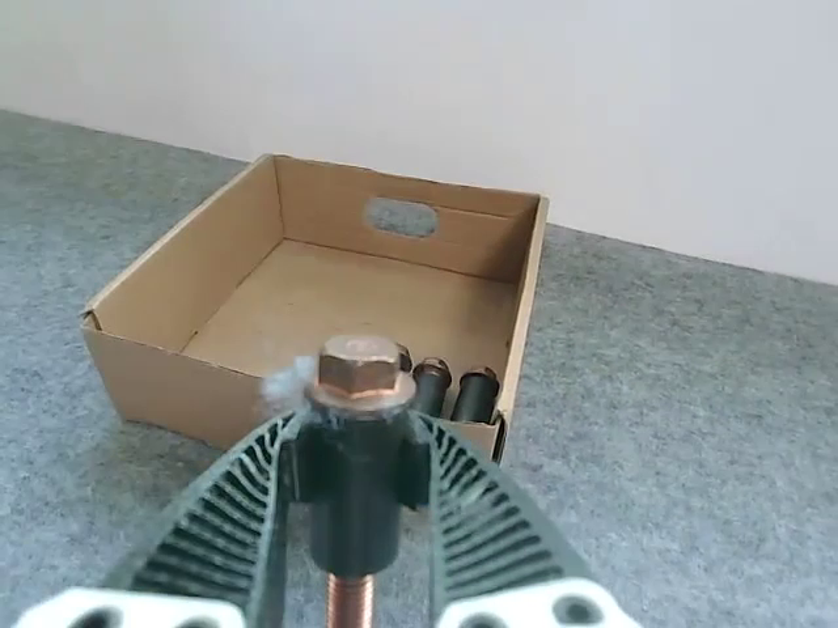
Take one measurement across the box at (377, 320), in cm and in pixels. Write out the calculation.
Actual span ≈ 18.9 cm
Endpoints: (112, 280), (524, 343)
Span in the image = √((524 - 112)² + (343 - 280)²) = 417 px
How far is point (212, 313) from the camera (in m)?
0.351
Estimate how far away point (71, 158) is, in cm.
55.3
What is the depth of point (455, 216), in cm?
36.8
